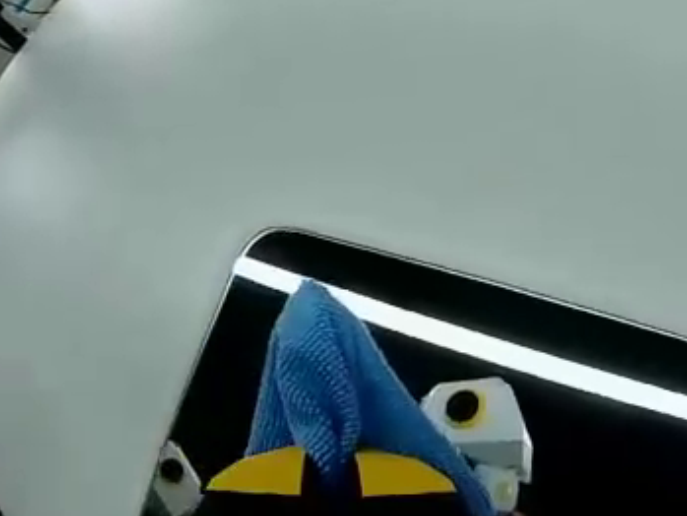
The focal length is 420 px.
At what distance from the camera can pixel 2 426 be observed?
7.09 inches

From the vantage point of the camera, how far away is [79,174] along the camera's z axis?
0.232m

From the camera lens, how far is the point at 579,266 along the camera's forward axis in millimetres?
129

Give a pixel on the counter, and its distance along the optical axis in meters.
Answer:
[443,62], 0.178 meters

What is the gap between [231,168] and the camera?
0.189 m

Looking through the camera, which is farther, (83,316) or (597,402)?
(83,316)

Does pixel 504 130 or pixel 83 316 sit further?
pixel 83 316

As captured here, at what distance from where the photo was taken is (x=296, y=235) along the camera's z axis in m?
0.161

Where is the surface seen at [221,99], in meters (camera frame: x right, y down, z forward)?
(-0.066, -0.089, 0.211)

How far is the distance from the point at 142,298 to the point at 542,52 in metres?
0.225

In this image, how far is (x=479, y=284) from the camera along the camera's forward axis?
135 millimetres

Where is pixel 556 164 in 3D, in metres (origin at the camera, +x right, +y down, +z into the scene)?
(0.084, -0.037, 0.145)

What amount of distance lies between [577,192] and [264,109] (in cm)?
15.0

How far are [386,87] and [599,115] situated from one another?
98mm

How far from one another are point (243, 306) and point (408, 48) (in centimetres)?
14.7

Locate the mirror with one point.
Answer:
[642,477]

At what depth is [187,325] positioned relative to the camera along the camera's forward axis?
0.541 ft

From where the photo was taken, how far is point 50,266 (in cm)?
21.0

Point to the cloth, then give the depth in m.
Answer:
(327,387), 0.102 m

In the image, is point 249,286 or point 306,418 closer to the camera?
point 306,418
